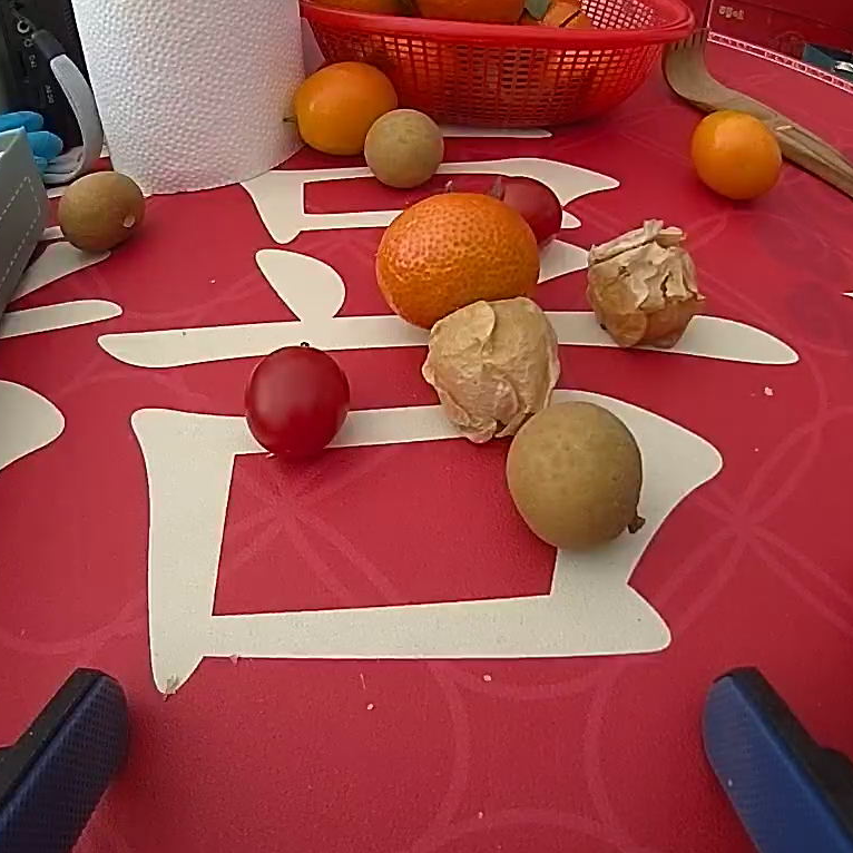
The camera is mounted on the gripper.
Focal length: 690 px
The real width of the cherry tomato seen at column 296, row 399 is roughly 0.02 m.
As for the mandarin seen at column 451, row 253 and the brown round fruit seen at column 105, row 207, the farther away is the brown round fruit.
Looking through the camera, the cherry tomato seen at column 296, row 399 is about 0.13 m away.
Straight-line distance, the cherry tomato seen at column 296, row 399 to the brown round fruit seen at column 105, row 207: 0.11 m.
